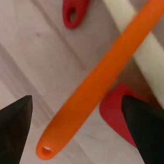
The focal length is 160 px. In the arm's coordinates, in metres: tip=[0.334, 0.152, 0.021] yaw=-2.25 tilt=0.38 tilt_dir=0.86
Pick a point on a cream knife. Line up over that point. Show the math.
Cream knife: pixel (151, 62)
Spot straight below the gripper: (76, 101)
Gap right in the picture ≈ 0.042 m
Gap up in the picture ≈ 0.028 m
Picture right, in the arm's axes = (cos(yaw), sin(yaw)) = (cos(-2.25), sin(-2.25)) = (-0.628, -0.778)
Picture up, in the arm's axes = (-sin(yaw), cos(yaw)) = (0.778, -0.628)
Move = gap right × picture right + gap up × picture up = 0.042 × (-0.628, -0.778) + 0.028 × (0.778, -0.628) = (-0.005, -0.050) m
New position = tip + move = (0.334, 0.152) + (-0.005, -0.050) = (0.329, 0.102) m
Length of the move = √((-0.005)² + (-0.050)²) = 0.050 m
Lined up before moving (within 0.02 m)? 0.050 ≥ 0.02, so no
